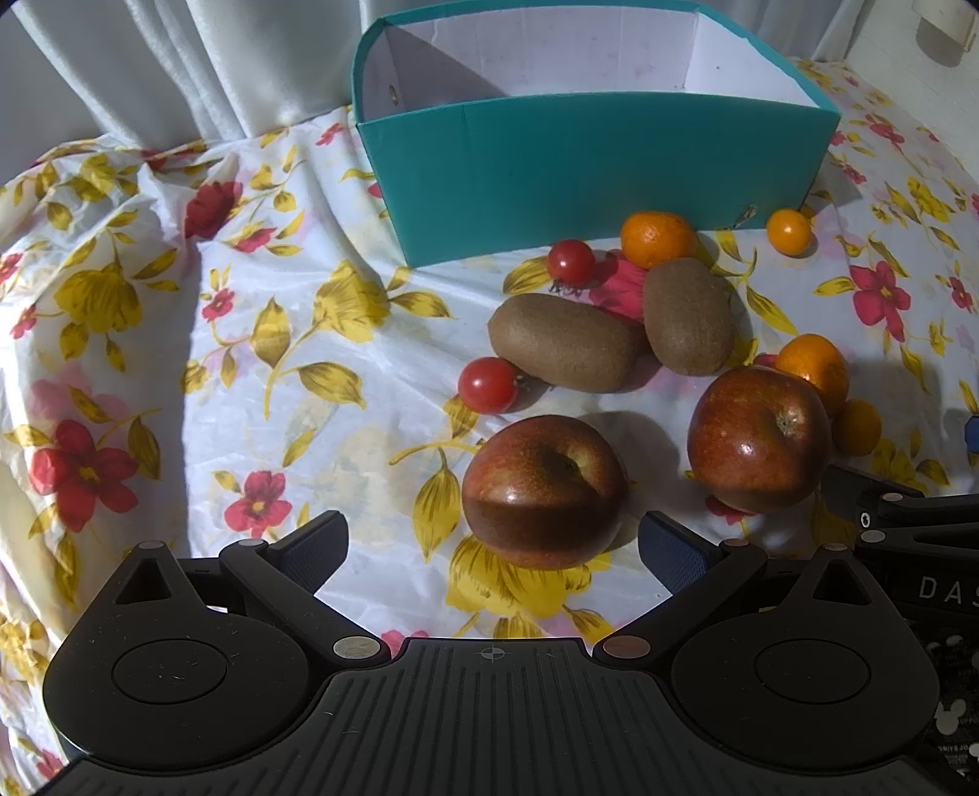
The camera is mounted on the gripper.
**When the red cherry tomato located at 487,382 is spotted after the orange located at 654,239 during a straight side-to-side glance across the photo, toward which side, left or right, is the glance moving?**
Left

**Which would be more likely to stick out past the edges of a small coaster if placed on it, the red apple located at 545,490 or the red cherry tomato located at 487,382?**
The red apple

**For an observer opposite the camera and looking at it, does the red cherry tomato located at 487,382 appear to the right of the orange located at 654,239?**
Yes

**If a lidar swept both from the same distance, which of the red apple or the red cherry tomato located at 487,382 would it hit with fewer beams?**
The red cherry tomato

